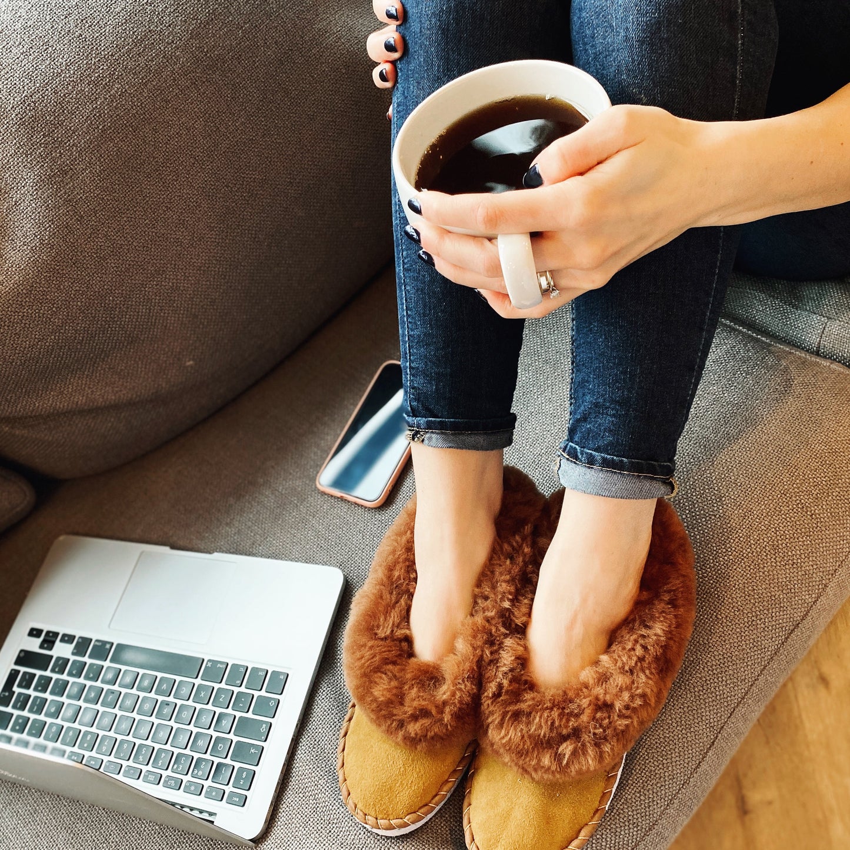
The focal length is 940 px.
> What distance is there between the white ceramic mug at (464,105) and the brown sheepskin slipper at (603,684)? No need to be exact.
0.37 m
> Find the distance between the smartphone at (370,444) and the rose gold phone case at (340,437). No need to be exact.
0.03 m
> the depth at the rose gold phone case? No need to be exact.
0.83 m
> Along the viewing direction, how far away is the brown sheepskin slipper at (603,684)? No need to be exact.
0.60 m
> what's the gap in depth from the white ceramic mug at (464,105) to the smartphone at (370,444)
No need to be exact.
0.29 m
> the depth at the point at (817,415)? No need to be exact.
0.71 m
